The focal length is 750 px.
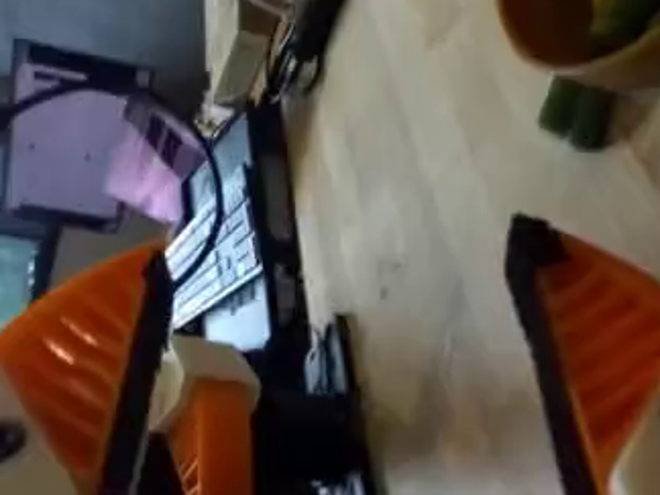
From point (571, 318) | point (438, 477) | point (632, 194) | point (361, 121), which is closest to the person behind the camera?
point (571, 318)

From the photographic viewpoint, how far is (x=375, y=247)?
59.4 cm

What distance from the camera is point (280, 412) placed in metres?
0.522

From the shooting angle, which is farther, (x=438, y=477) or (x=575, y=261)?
(x=438, y=477)

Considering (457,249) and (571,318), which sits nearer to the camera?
(571,318)

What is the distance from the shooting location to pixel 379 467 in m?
0.508

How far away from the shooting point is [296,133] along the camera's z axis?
876 millimetres

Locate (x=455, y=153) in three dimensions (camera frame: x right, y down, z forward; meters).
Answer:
(0.086, -0.065, 0.515)

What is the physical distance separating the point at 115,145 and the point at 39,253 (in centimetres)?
90.4

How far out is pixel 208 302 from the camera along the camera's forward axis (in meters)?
0.964

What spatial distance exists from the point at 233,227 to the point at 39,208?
126.3 cm

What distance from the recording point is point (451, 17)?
56.6cm

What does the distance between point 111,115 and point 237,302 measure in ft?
4.163

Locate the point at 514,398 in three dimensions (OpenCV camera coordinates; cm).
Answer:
(9.6, 7.9, 39.4)

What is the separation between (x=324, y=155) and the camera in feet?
2.505

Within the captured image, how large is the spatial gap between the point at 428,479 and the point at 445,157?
0.217 meters

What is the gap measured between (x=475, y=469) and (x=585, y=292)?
0.806 feet

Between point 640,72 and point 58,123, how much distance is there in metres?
1.913

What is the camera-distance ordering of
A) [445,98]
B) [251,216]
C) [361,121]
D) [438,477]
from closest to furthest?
[438,477], [445,98], [361,121], [251,216]

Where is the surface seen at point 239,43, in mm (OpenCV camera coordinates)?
(-202, -454, 1649)

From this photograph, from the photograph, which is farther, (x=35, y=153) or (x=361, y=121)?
(x=35, y=153)

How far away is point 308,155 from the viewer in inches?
32.10

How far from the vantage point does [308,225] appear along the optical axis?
0.760 meters
